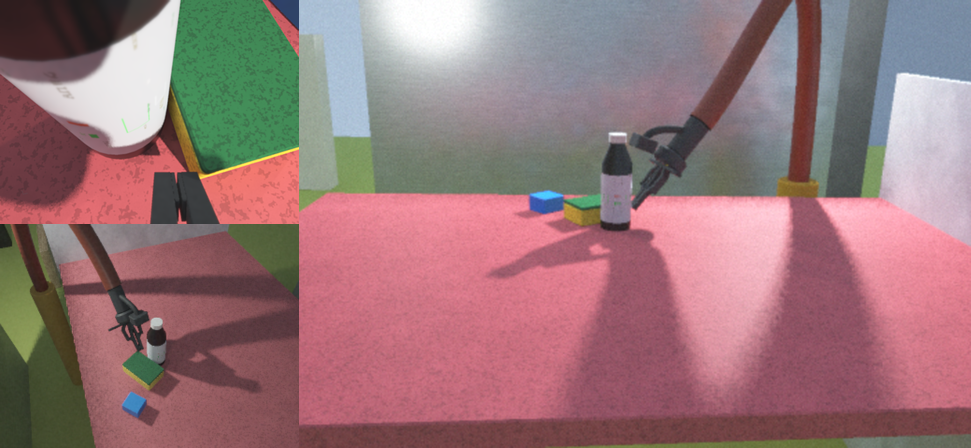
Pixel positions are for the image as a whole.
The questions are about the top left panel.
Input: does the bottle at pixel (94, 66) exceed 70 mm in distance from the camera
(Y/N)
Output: N
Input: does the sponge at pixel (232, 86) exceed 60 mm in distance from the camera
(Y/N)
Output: Y
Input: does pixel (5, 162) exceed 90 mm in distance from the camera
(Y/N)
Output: Y
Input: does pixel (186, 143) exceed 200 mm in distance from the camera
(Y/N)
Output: N
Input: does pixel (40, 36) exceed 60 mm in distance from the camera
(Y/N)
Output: N
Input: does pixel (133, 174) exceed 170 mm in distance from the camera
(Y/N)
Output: N
